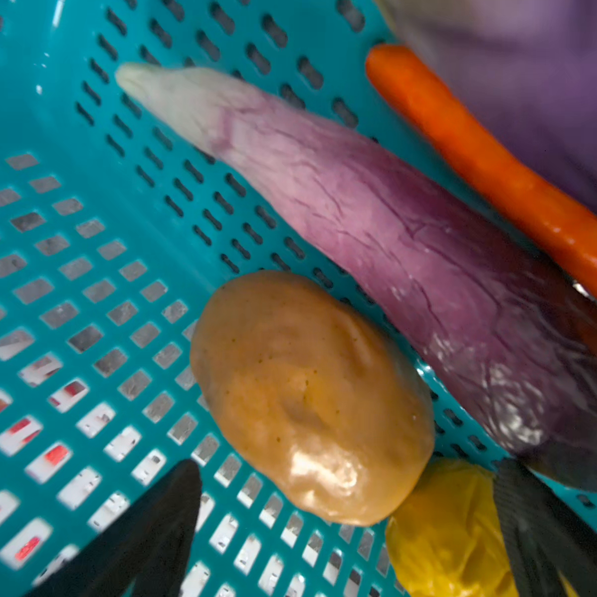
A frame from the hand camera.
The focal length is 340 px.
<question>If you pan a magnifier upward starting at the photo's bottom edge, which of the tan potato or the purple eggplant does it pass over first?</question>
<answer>the tan potato</answer>
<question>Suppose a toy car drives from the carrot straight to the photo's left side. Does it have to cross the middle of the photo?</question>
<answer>yes</answer>
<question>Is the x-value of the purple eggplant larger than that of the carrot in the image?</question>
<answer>no</answer>
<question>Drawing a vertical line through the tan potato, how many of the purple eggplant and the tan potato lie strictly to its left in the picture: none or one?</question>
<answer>none</answer>
